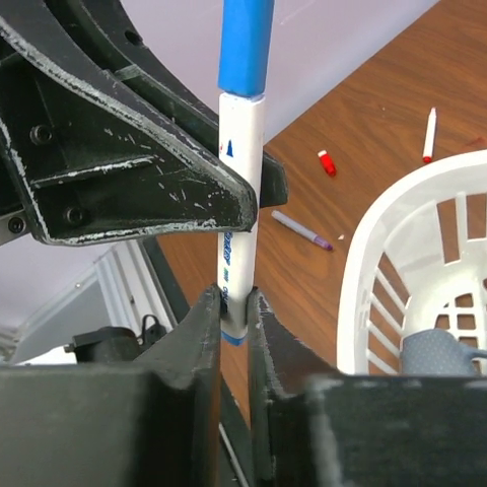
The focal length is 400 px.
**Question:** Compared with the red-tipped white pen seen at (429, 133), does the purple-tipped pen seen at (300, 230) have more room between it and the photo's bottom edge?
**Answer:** no

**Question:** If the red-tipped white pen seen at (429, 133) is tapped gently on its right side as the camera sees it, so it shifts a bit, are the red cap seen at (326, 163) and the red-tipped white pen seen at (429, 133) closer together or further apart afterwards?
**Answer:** closer together

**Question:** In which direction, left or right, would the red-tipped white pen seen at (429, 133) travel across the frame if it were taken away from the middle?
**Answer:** right

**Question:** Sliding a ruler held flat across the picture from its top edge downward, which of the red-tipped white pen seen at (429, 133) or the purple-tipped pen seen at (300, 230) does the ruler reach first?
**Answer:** the red-tipped white pen

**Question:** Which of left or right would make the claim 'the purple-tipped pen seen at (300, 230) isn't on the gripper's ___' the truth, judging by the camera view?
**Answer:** left

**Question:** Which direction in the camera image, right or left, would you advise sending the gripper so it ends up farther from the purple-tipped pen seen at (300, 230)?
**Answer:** left

